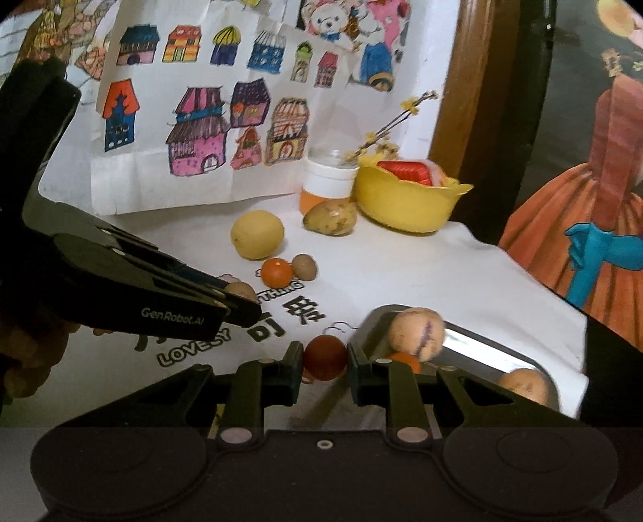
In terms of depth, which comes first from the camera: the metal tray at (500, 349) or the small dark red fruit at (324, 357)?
the small dark red fruit
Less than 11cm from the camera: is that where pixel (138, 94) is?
no
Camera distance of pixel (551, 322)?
around 33.8cm
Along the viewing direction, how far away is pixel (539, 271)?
around 64.9cm
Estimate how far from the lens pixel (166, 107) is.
around 26.2cm
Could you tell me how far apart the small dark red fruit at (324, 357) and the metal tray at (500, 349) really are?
around 20.5cm
